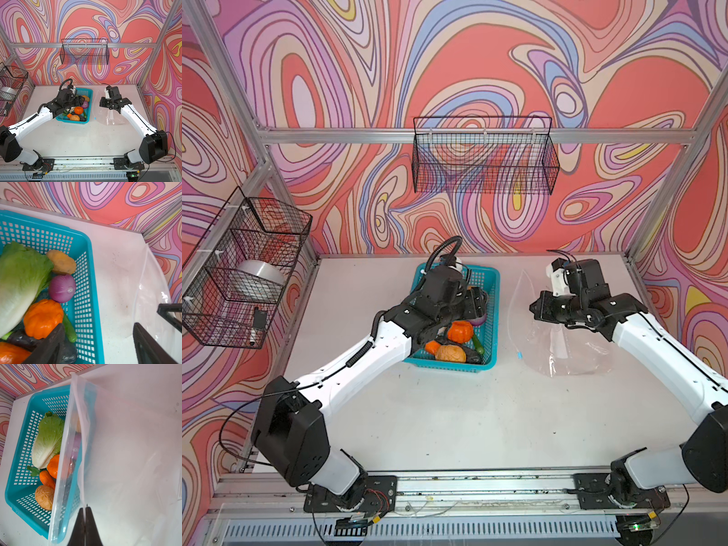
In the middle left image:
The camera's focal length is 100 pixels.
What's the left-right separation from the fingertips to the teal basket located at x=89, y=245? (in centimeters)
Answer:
2.4 left
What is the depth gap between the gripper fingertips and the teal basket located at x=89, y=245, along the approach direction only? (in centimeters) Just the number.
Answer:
23.3
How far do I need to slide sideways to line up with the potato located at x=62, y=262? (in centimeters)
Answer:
9.7 left
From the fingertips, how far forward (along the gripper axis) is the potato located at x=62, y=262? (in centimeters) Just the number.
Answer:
20.3
